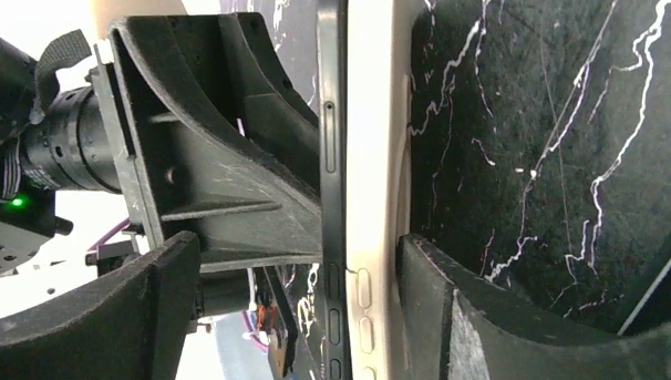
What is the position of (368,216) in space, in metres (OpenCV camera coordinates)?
(0.009, 0.008, 0.137)

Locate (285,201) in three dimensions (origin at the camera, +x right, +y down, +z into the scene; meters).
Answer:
(-0.019, 0.004, 0.180)

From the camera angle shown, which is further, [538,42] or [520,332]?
[538,42]

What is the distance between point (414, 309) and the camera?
0.400 ft

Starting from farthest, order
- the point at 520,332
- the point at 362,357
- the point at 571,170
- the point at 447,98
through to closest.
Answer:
the point at 447,98 > the point at 362,357 > the point at 571,170 > the point at 520,332

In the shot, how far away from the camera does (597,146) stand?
118mm

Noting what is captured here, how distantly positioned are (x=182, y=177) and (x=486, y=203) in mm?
116

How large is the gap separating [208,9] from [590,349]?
2.037 ft

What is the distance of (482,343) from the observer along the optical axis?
75 millimetres

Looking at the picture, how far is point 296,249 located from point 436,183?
5.9 cm

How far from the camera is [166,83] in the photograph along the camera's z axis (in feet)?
0.56

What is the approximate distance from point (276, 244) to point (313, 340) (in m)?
0.18

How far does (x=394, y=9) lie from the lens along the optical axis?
4.94 inches

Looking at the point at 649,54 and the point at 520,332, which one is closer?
the point at 520,332

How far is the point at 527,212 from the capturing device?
0.464ft

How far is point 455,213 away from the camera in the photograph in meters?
0.17

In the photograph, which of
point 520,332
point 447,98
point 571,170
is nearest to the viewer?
point 520,332

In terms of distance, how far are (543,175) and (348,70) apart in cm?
6.1

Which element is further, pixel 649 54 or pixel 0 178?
pixel 0 178

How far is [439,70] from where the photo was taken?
0.573 feet

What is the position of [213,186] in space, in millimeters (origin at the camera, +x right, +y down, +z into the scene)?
(-49, -1, 190)

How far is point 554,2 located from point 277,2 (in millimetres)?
256

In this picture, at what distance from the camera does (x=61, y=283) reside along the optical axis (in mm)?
407
